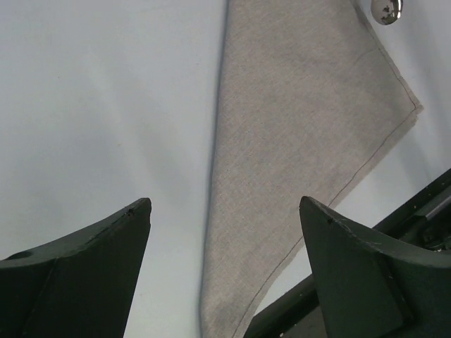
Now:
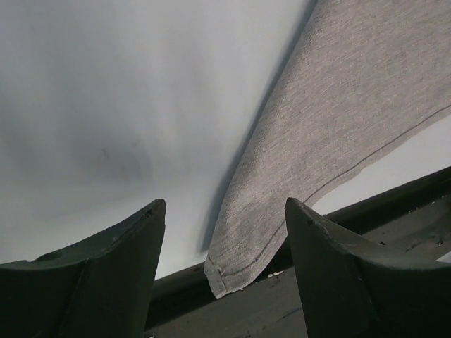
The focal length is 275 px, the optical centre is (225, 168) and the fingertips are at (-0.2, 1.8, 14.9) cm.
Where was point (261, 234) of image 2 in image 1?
[231, 322]
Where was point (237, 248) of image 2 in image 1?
[216, 336]
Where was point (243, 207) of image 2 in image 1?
[215, 308]
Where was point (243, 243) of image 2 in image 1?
[219, 332]
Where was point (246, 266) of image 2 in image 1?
out of view
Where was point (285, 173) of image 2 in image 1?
[237, 277]
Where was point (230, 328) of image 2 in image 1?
out of view
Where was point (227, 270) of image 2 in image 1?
out of view
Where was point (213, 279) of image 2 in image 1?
out of view
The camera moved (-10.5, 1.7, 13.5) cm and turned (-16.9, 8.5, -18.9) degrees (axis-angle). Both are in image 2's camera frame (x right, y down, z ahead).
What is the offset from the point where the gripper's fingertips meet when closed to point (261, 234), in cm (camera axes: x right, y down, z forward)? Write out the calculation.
In image 1: (231, 322)
Lens distortion: small
With the camera's turn undone = (231, 322) rotated by (16.9, -8.5, 18.9) degrees = (159, 219)
Disparity in x = 159 - 261 = -102 px
Pixels from centre = 159 - 225 = -66 px
Depth = (focal length * move right - pixels from centre * move ahead) / disparity = (275 * (-10.5) - (-66) * 13.5) / (-102) = (-2887.5 - (-891)) / (-102) = -1996.5 / (-102) = 19.6 cm
Right of the camera = (x - centre x) * depth / focal length = (261 - 225) * 19.6 / 275 = 2.6 cm
Down from the camera = (y - centre y) * depth / focal length = (234 - 168) * 19.6 / 275 = 4.7 cm
From the fingertips = (right, down, depth) - fingertips = (2.6, 4.7, 19.6) - (-0.2, 1.8, 14.9) = (2.8, 2.9, 4.7) cm
Would closing now pinch that exact spot? no
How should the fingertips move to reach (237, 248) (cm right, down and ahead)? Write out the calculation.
In image 1: (216, 336)
Lens distortion: small
With the camera's turn undone = (216, 336) rotated by (16.9, -8.5, 18.9) degrees = (142, 227)
Disparity in x = 142 - 237 = -95 px
Pixels from centre = 142 - 225 = -83 px
Depth = (focal length * move right - pixels from centre * move ahead) / disparity = (275 * (-10.5) - (-83) * 13.5) / (-95) = (-2887.5 - (-1120.5)) / (-95) = -1767 / (-95) = 18.6 cm
Right of the camera = (x - centre x) * depth / focal length = (237 - 225) * 18.6 / 275 = 0.8 cm
Down from the camera = (y - centre y) * depth / focal length = (248 - 168) * 18.6 / 275 = 5.4 cm
From the fingertips = (right, down, depth) - fingertips = (0.8, 5.4, 18.6) - (-0.2, 1.8, 14.9) = (1.0, 3.6, 3.7) cm
Would closing now pinch that exact spot? no
